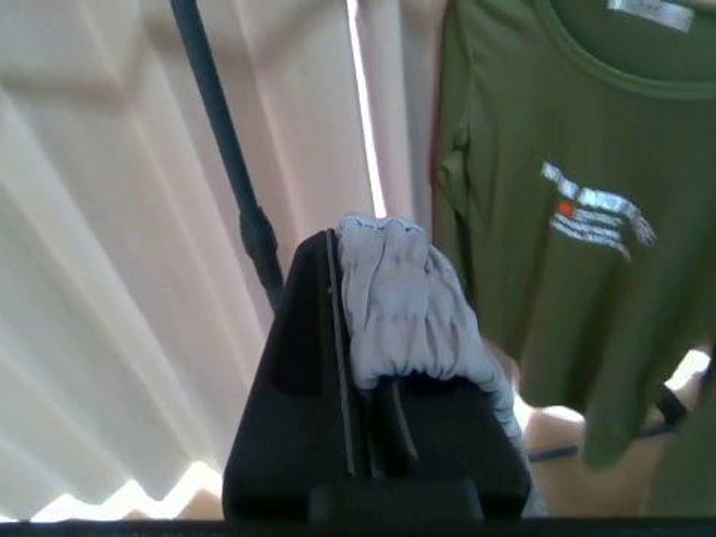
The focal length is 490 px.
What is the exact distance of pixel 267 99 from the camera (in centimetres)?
50.5

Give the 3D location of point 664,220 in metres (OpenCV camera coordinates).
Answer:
(0.271, -0.043, 0.454)

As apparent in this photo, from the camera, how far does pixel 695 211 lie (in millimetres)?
428

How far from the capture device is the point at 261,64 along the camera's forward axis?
1.576 ft

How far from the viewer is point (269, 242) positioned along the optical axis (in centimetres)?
49.3

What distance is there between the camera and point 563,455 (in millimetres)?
1049

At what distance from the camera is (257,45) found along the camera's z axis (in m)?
0.468

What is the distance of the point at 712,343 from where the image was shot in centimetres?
48.3

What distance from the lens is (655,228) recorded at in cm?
46.7

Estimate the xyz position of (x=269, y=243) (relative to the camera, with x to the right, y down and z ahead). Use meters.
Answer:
(-0.092, -0.026, 0.494)

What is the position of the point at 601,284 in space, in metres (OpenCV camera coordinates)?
(0.265, 0.017, 0.554)

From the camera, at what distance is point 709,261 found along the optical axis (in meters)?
0.447
